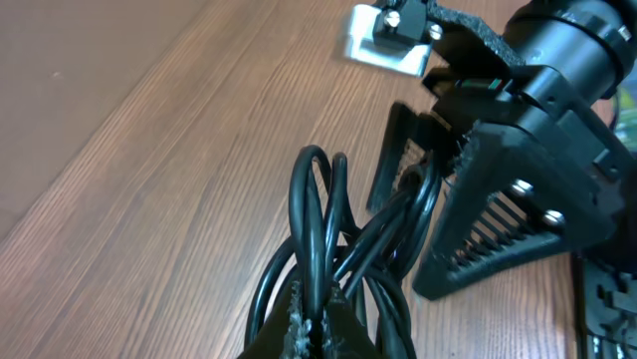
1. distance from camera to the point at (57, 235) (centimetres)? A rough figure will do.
It's roughly 47 centimetres from the lens.
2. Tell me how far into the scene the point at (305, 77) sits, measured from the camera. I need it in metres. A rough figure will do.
It's about 0.58 metres away.
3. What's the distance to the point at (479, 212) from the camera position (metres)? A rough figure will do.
It's 0.13 metres away.
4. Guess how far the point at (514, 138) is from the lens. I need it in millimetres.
115 millimetres, roughly.
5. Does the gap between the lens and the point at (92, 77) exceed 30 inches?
no
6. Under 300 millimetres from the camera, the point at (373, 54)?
yes
